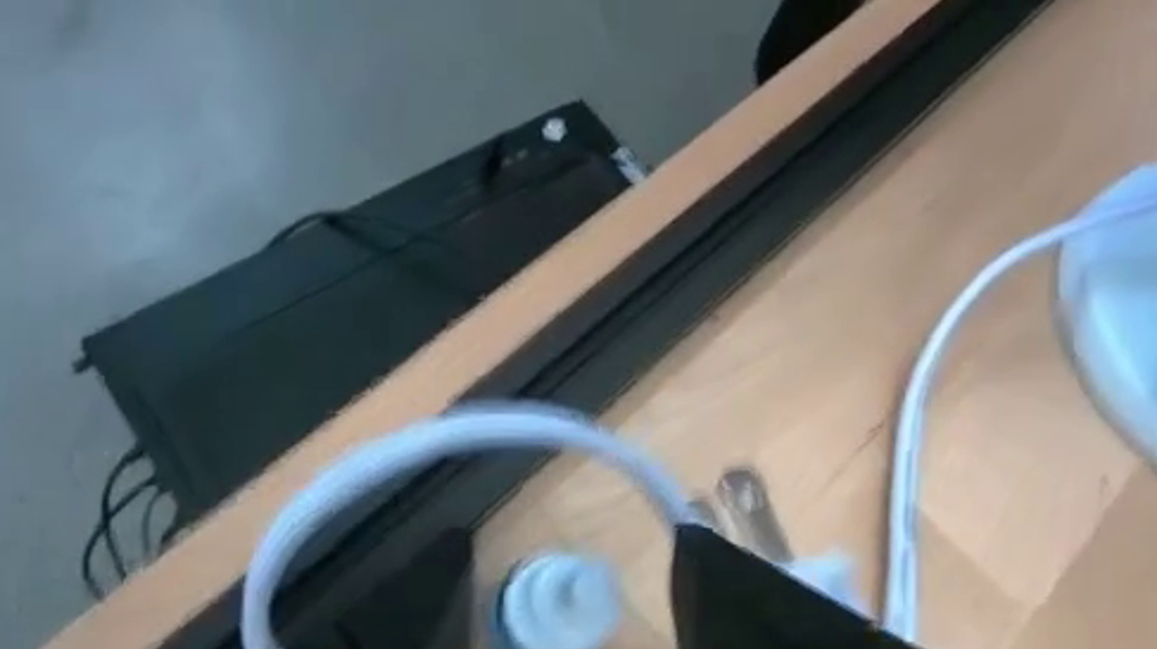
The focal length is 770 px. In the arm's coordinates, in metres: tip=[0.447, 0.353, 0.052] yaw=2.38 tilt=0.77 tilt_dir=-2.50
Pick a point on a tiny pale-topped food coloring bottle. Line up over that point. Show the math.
Tiny pale-topped food coloring bottle: at (557, 607)
Going straight down, the gripper lands at: (507, 622)
Offset right in the picture ≈ 0.010 m
Offset up in the picture ≈ 0.003 m
Picture right, in the arm's axes = (cos(yaw), sin(yaw)) = (cos(2.38), sin(2.38)) = (-0.724, 0.690)
Picture up, in the arm's axes = (-sin(yaw), cos(yaw)) = (-0.690, -0.724)
Move = offset right × picture right + offset up × picture up = 0.010 × (-0.724, 0.690) + 0.003 × (-0.690, -0.724) = (-0.009, 0.005) m
New position = tip + move = (0.447, 0.353) + (-0.009, 0.005) = (0.438, 0.358) m
Length of the move = √((-0.009)² + 0.005²) = 0.010 m
Lined up before the move (within 0.02 m)? 0.010 < 0.02, so yes
